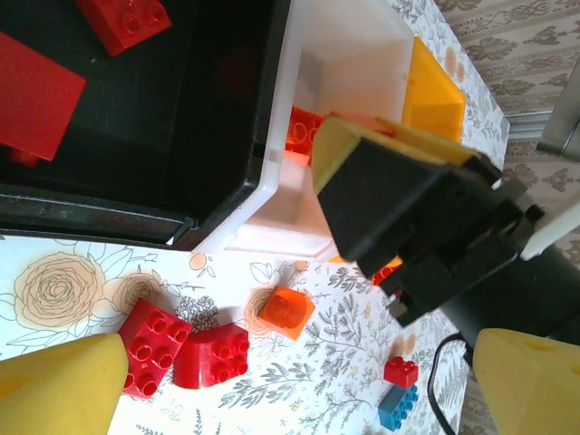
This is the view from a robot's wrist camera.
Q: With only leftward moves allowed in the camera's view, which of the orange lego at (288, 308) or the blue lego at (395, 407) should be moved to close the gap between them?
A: The blue lego
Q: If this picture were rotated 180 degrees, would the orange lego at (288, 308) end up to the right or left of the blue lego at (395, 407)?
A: Right
